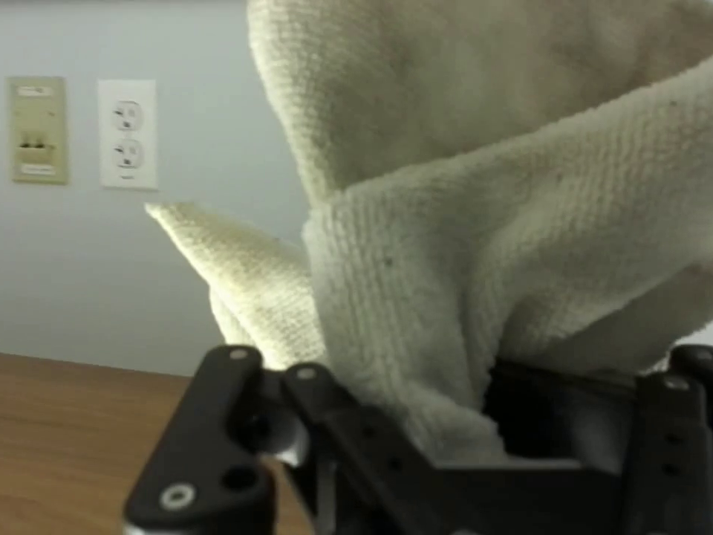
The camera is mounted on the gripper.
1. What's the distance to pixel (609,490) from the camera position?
8.1 cm
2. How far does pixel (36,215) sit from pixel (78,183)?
6.6 cm
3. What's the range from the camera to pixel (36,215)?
60.1 cm
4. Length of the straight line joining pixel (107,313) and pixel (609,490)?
62.2 cm
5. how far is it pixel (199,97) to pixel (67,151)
16.4 cm
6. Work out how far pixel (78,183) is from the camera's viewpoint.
58.9 cm
